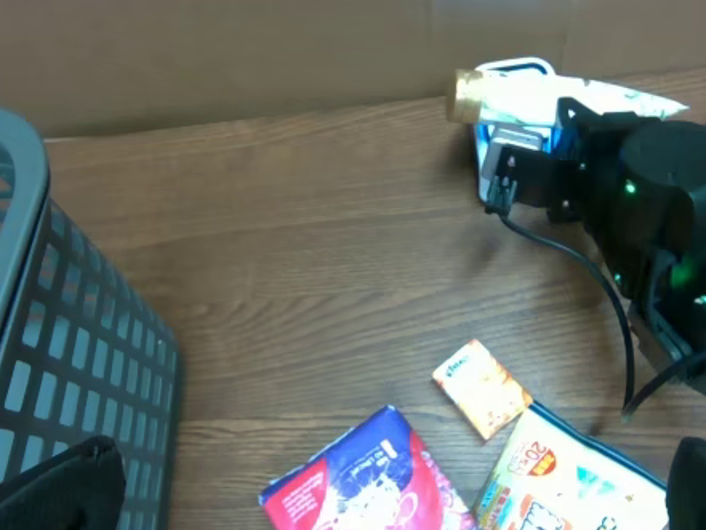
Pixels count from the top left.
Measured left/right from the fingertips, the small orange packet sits 3 inches to the right.
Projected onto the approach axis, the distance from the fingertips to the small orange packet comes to 12 inches.
